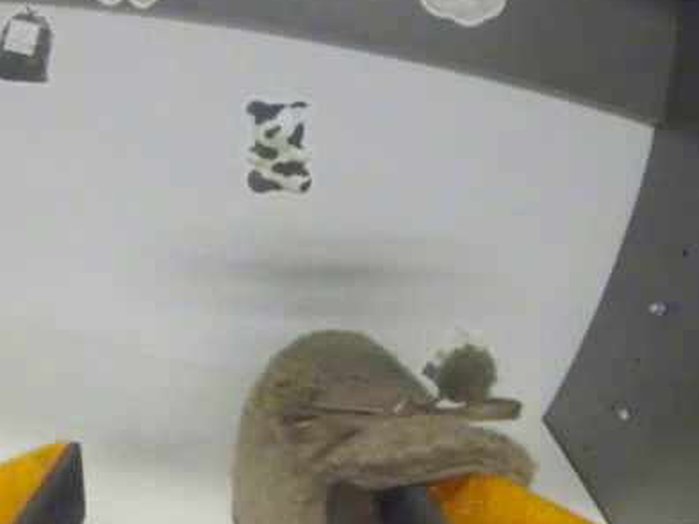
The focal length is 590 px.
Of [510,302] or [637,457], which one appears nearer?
[637,457]

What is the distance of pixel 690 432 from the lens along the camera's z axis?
0.209 metres

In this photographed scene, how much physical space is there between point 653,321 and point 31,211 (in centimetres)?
34.0

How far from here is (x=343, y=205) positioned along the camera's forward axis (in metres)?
0.295

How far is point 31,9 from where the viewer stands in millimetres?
238

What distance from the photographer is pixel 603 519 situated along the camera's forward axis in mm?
248

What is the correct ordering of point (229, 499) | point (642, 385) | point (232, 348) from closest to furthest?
point (229, 499)
point (642, 385)
point (232, 348)

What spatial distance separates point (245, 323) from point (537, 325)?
0.173 m

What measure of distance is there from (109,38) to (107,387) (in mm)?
209

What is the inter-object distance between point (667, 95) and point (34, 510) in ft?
1.130

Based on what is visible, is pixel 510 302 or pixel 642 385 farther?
pixel 510 302

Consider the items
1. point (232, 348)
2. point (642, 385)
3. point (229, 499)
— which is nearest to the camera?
point (229, 499)

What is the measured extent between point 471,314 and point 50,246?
0.804ft

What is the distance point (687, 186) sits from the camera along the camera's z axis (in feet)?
0.827

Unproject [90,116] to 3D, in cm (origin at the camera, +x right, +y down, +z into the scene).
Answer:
(-13.3, -8.6, 26.5)

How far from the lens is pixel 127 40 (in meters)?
0.252

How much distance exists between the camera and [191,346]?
12.52 inches

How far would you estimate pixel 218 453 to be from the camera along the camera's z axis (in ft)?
0.832

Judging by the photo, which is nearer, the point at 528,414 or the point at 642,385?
the point at 642,385

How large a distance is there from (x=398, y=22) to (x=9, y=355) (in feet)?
0.947

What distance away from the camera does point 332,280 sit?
12.22 inches

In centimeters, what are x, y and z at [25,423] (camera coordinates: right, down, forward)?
(-14.4, 8.9, 22.3)

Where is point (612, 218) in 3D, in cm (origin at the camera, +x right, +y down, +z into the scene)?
(15.5, -2.5, 30.8)
